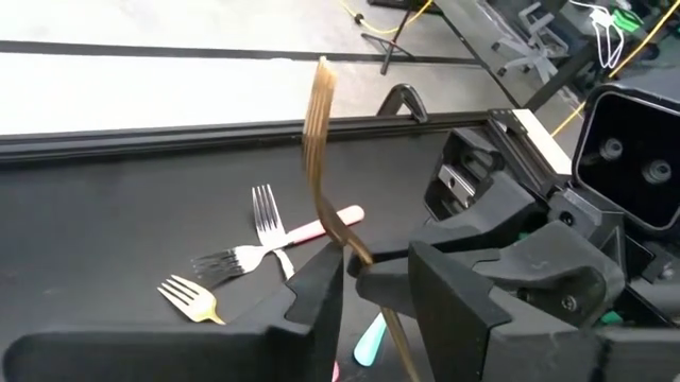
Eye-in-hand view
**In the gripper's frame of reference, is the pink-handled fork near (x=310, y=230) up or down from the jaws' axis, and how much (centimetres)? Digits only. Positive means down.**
10.4

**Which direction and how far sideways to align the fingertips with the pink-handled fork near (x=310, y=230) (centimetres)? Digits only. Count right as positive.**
-4.5

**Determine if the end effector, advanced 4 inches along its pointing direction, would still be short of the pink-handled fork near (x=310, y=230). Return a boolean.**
True

